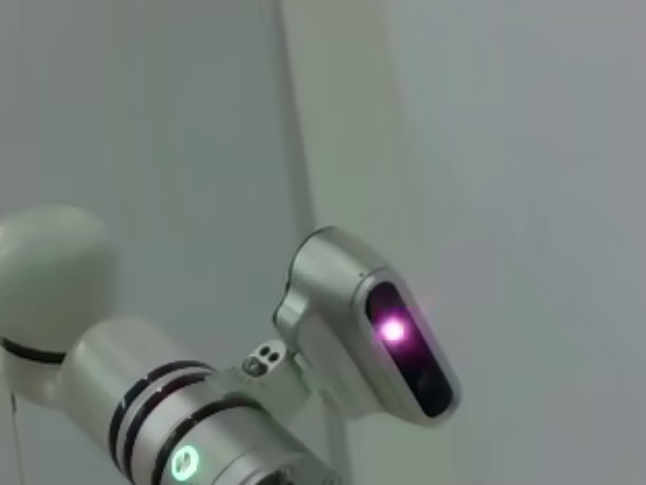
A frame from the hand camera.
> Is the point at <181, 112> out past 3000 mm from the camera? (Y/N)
N
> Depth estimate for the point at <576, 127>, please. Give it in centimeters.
85.5 cm or so.
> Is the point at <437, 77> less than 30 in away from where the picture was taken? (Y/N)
N
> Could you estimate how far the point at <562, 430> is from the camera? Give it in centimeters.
Estimated at 90.5 cm.
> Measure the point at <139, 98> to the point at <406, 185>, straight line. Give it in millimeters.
They're about 437 mm apart.
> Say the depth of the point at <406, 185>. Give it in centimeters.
Approximately 112.9 cm.
